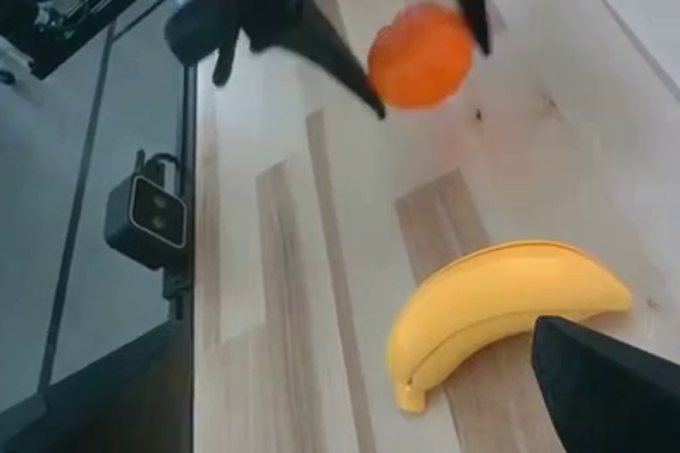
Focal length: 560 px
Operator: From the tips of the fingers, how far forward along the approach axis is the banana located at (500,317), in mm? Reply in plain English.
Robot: Looking down the gripper's axis, the fingertips are behind the banana located at (500,317) by 89 mm.
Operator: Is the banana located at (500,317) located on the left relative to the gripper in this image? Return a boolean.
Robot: False
